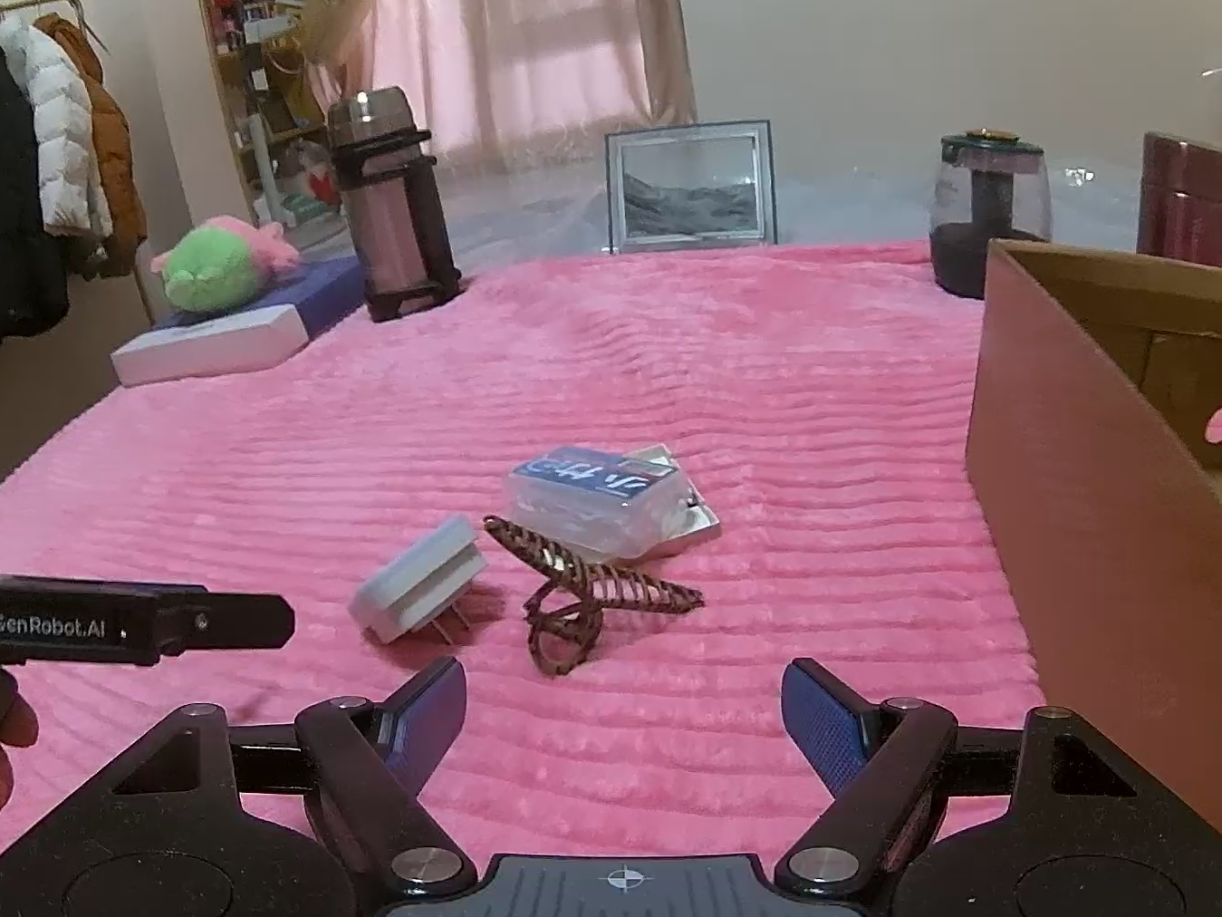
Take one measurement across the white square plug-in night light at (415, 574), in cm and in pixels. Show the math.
Physical size ≈ 3.3 cm
Edges: (399, 553), (445, 613)
Size in pixels = √((445 − 399)² + (613 − 553)²) = 76 px
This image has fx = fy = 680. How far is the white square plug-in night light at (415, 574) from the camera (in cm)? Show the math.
Depth = focal length × physical size ÷ size in pixels = 680 × 3.3 ÷ 76 = 29.5 cm
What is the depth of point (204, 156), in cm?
158.3
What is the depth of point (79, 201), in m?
0.92
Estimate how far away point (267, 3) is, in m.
1.71
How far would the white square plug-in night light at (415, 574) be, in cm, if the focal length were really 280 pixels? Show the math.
Depth = focal length × physical size ÷ size in pixels = 280 × 3.3 ÷ 76 = 12.2 cm
